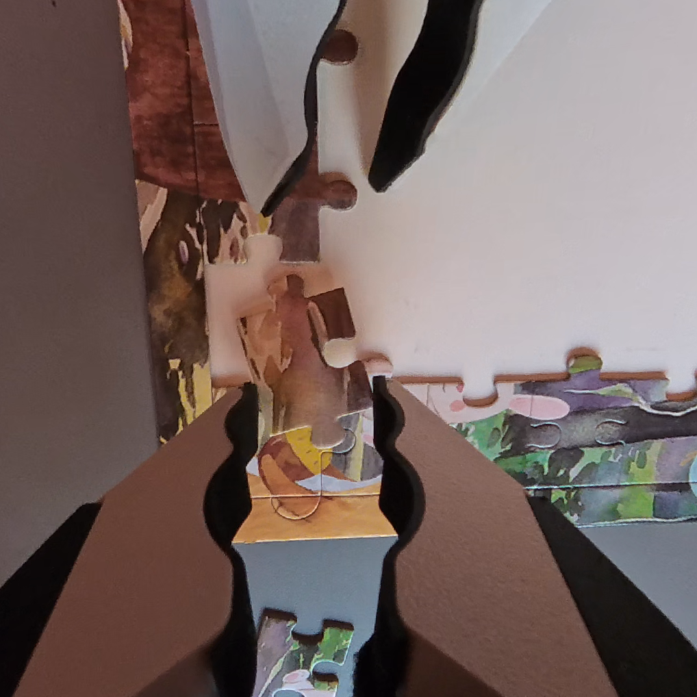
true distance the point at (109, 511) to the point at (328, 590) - 10.1 centimeters
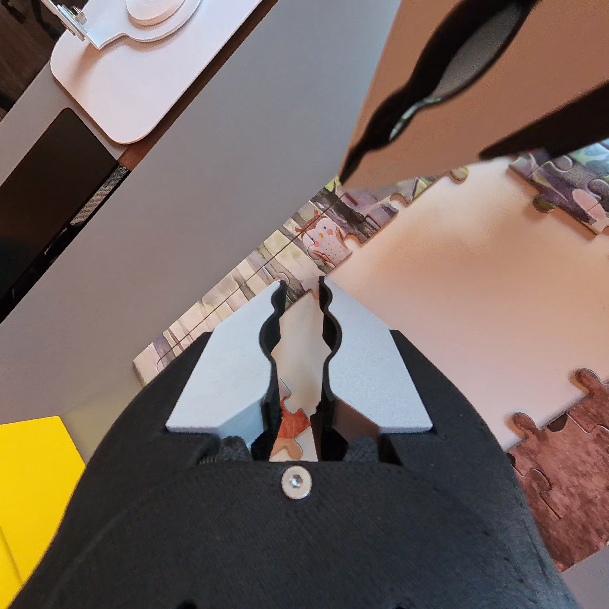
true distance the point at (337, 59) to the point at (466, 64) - 11.6 centimeters
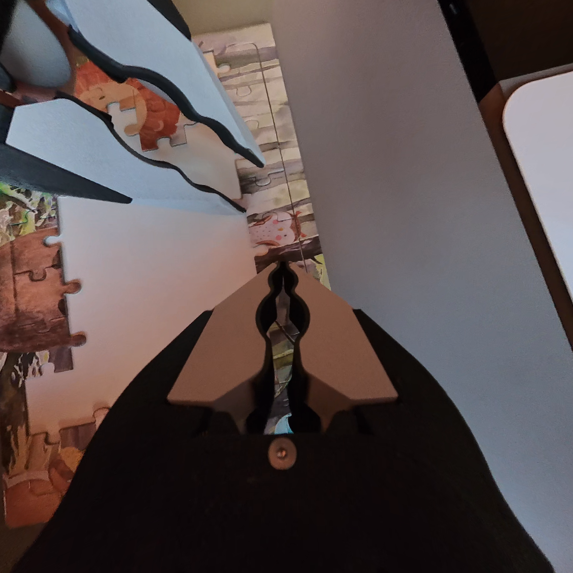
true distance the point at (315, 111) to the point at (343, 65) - 4.1 centimeters
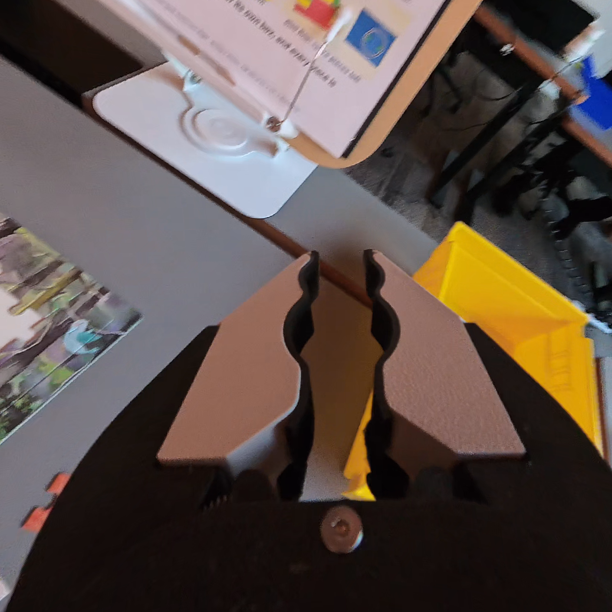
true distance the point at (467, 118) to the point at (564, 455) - 284.1 centimeters
